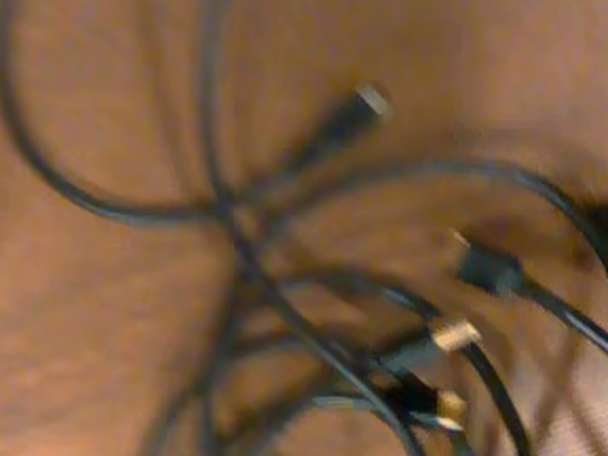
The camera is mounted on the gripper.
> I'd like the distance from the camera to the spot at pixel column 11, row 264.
Approx. 0.262 meters
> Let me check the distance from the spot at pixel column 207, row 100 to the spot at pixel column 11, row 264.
Approx. 0.103 meters
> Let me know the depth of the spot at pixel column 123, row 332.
Approx. 0.258 meters
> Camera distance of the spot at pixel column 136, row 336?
Approx. 0.258 meters
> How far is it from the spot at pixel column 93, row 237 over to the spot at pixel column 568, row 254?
Approx. 0.184 meters
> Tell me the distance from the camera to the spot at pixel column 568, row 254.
Approx. 0.272 meters
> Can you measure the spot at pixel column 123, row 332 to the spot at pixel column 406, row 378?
Approx. 0.109 meters
